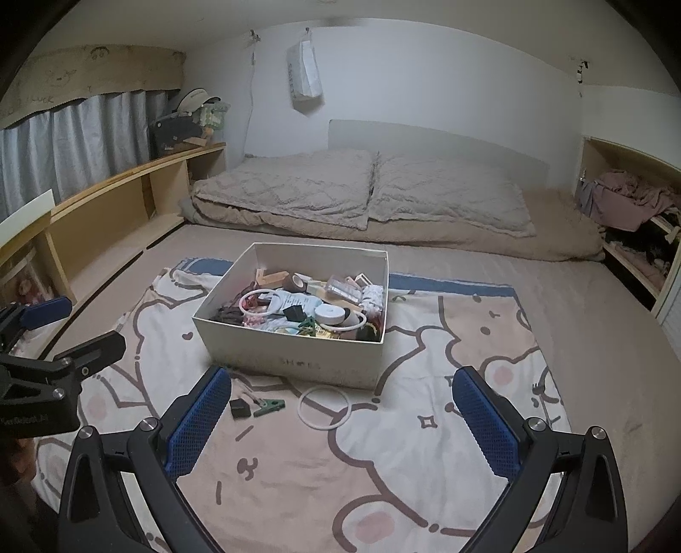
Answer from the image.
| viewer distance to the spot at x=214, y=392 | 91 mm |
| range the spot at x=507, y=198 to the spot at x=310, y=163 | 819 mm |
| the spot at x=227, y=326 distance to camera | 359 mm |
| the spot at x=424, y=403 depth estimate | 372 mm |
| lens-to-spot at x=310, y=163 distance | 986 mm |
